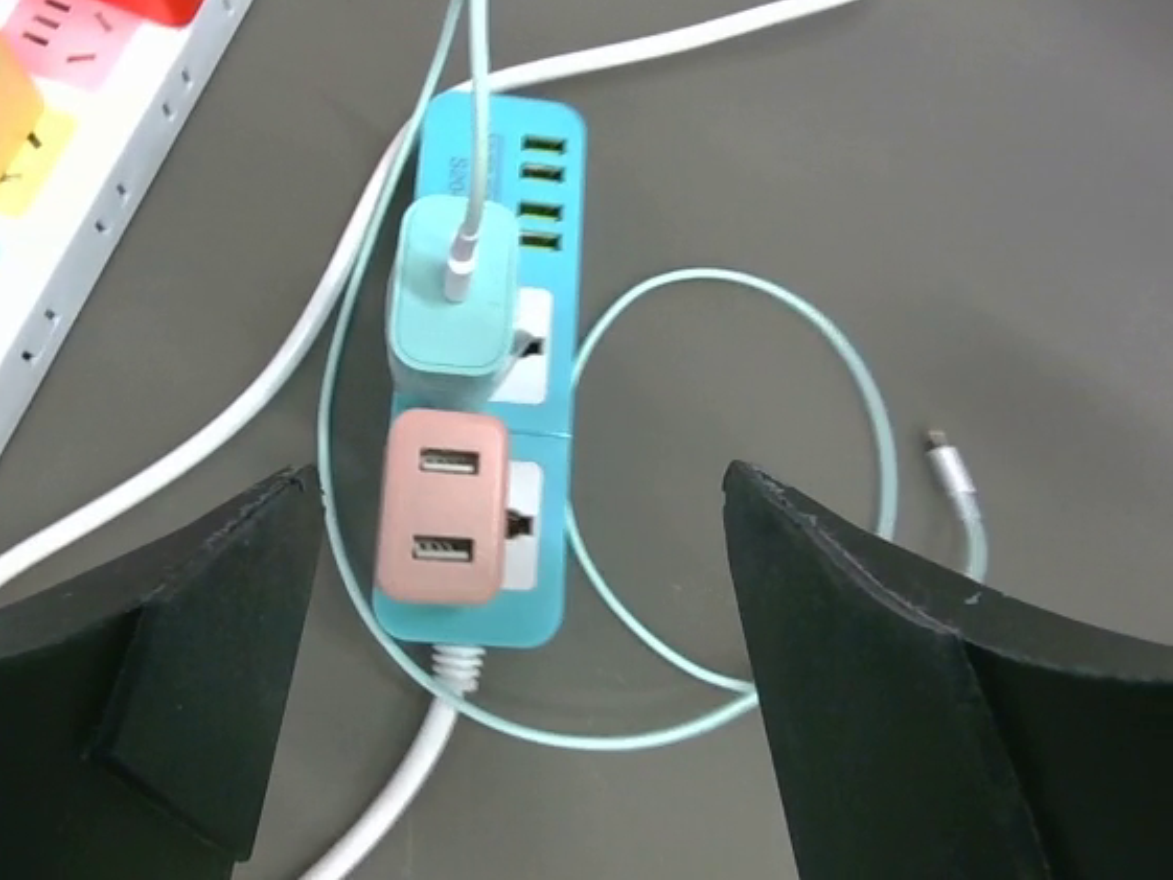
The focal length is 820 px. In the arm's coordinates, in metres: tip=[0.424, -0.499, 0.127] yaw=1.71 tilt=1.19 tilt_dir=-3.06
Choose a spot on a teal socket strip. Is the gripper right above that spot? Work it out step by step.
Teal socket strip: at (473, 623)
Going straight down, the gripper lands at: (507, 505)
Offset right in the picture ~ -0.003 m
Offset up in the picture ~ -0.023 m
Picture right, in the arm's axes = (cos(yaw), sin(yaw)) = (cos(1.71), sin(1.71)) = (-0.139, 0.990)
Picture up, in the arm's axes = (-sin(yaw), cos(yaw)) = (-0.990, -0.139)
Move = offset right * picture right + offset up * picture up = -0.003 * (-0.139, 0.990) + (-0.023) * (-0.990, -0.139) = (0.023, 0.000) m
Goal = tip + move = (0.424, -0.499) + (0.023, 0.000) = (0.447, -0.499) m
Distance to move = sqrt(0.023**2 + 0.000**2) = 0.023 m
Lined up (within 0.02 m)? 0.023 >= 0.02, so no
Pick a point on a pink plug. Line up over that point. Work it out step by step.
Pink plug: at (442, 504)
Going straight down, the gripper lands at: (507, 505)
Offset right in the picture ~ -0.013 m
Offset up in the picture ~ 0.000 m
Picture right, in the arm's axes = (cos(yaw), sin(yaw)) = (cos(1.71), sin(1.71)) = (-0.139, 0.990)
Picture up, in the arm's axes = (-sin(yaw), cos(yaw)) = (-0.990, -0.139)
Move = offset right * picture right + offset up * picture up = -0.013 * (-0.139, 0.990) + 0.000 * (-0.990, -0.139) = (0.002, -0.013) m
Goal = tip + move = (0.424, -0.499) + (0.002, -0.013) = (0.426, -0.512) m
Distance to move = sqrt(0.002**2 + (-0.013)**2) = 0.013 m
Lined up to begin with (within 0.02 m)? 0.013 < 0.02, so yes
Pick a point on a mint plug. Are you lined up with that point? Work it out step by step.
Mint plug: at (452, 283)
Going straight down, the gripper lands at: (507, 505)
Offset right in the picture ~ -0.013 m
Offset up in the picture ~ 0.046 m
Picture right, in the arm's axes = (cos(yaw), sin(yaw)) = (cos(1.71), sin(1.71)) = (-0.139, 0.990)
Picture up, in the arm's axes = (-sin(yaw), cos(yaw)) = (-0.990, -0.139)
Move = offset right * picture right + offset up * picture up = -0.013 * (-0.139, 0.990) + 0.046 * (-0.990, -0.139) = (-0.044, -0.019) m
Goal = tip + move = (0.424, -0.499) + (-0.044, -0.019) = (0.380, -0.518) m
Distance to move = sqrt((-0.044)**2 + (-0.019)**2) = 0.048 m
Lined up (within 0.02 m)? 0.048 >= 0.02, so no
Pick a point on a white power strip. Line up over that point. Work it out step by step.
White power strip: at (67, 191)
Going straight down, the gripper lands at: (507, 505)
Offset right in the picture ~ -0.117 m
Offset up in the picture ~ 0.091 m
Picture right, in the arm's axes = (cos(yaw), sin(yaw)) = (cos(1.71), sin(1.71)) = (-0.139, 0.990)
Picture up, in the arm's axes = (-sin(yaw), cos(yaw)) = (-0.990, -0.139)
Move = offset right * picture right + offset up * picture up = -0.117 * (-0.139, 0.990) + 0.091 * (-0.990, -0.139) = (-0.074, -0.128) m
Goal = tip + move = (0.424, -0.499) + (-0.074, -0.128) = (0.350, -0.627) m
Distance to move = sqrt((-0.074)**2 + (-0.128)**2) = 0.148 m
Lined up to begin with (within 0.02 m)? 0.148 >= 0.02, so no
